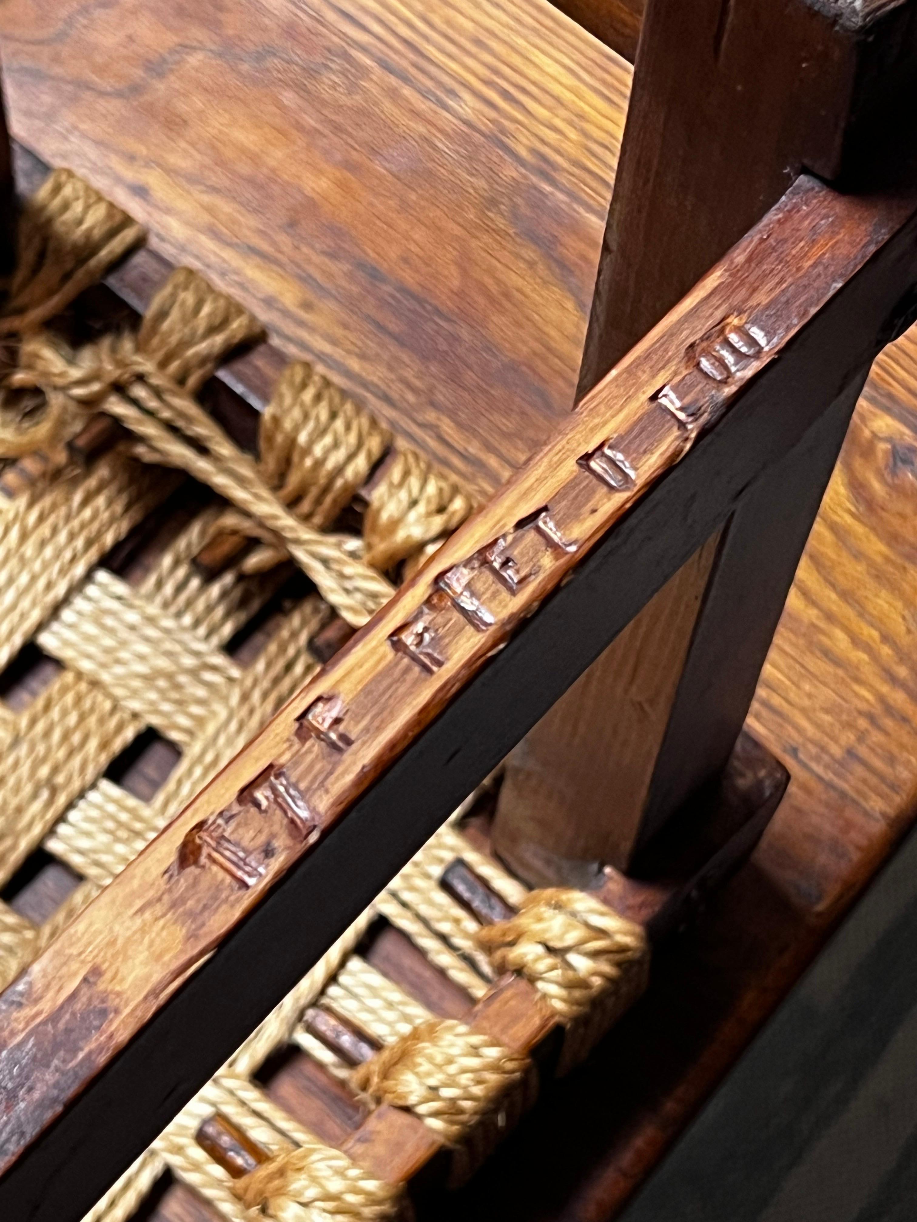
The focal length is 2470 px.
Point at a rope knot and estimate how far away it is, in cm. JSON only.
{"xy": [443, 1076], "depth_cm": 47.8}
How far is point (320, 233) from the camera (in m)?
0.580
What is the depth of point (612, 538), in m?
0.361
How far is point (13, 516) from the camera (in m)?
0.552
